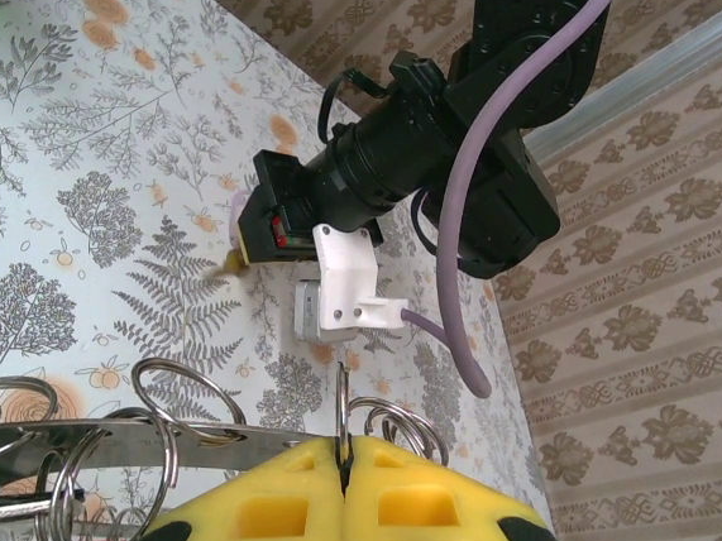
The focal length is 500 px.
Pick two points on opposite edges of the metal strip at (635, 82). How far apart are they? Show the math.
Physical span ≈ 5.2 cm
Opposite edges: (629, 71), (646, 99)
Span in the image = sqrt((646 - 629)^2 + (99 - 71)^2) = 33 px
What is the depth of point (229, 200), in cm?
43.8
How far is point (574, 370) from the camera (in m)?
0.692
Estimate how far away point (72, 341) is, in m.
0.287
